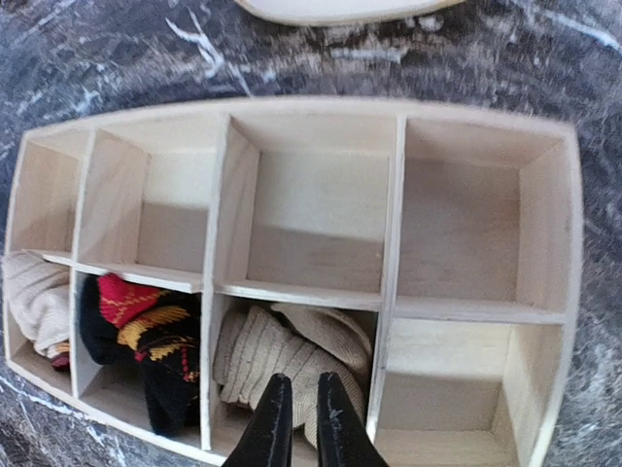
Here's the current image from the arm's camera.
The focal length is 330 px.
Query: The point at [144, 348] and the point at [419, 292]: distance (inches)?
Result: 5.4 inches
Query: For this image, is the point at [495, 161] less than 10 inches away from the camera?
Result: yes
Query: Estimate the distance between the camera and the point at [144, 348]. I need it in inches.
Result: 5.5 inches
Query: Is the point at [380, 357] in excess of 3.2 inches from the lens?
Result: yes
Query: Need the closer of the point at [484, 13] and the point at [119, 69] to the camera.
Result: the point at [484, 13]
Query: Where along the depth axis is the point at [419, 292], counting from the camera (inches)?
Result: 6.3 inches
